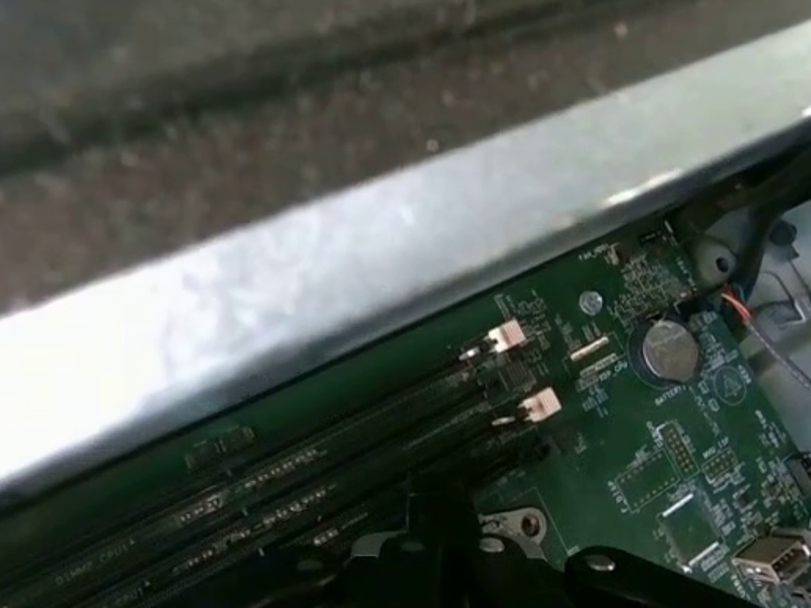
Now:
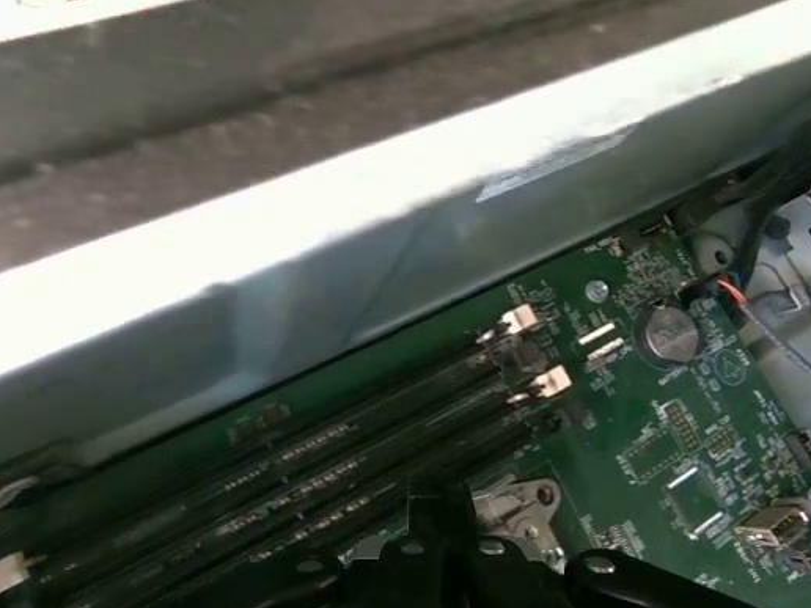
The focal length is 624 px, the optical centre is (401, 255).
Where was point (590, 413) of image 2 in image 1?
[580, 436]
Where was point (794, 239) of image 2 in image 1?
[800, 246]
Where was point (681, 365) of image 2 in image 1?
[679, 383]
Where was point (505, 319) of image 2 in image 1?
[491, 336]
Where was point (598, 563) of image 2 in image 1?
on the gripper
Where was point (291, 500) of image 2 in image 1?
[252, 533]
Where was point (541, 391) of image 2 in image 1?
[528, 415]
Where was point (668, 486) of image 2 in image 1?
[662, 514]
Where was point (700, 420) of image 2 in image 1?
[697, 442]
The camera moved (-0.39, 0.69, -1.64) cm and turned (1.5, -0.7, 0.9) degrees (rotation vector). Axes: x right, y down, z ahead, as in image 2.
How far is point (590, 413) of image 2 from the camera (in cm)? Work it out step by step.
Same point in image 1: (580, 436)
Lens distortion: small
With the camera's turn undone = (580, 436) rotated by (-1.5, 0.7, -0.9) degrees = (593, 452)
Disparity in y = 452 - 413 = 39 px
Pixels from centre = 452 - 255 = 197 px
Depth = (focal length * move down - pixels from centre * move ahead) / disparity = (624 * 0.69 - 197 * (-1.64)) / 39 = (430.56 - (-323.08)) / 39 = 753.64 / 39 = 19.3 cm
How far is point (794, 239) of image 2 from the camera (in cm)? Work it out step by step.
Same point in image 1: (800, 246)
Lens distortion: small
With the camera's turn undone = (800, 246) rotated by (-1.5, 0.7, -0.9) degrees = (811, 256)
Disparity in x = 811 - 794 = 17 px
Pixels from centre = 811 - 401 = 410 px
Depth = (focal length * move right - pixels from centre * move ahead) / disparity = (624 * (-0.39) - 410 * (-1.64)) / 17 = (-243.36 - (-672.4)) / 17 = 429.04 / 17 = 25.2 cm
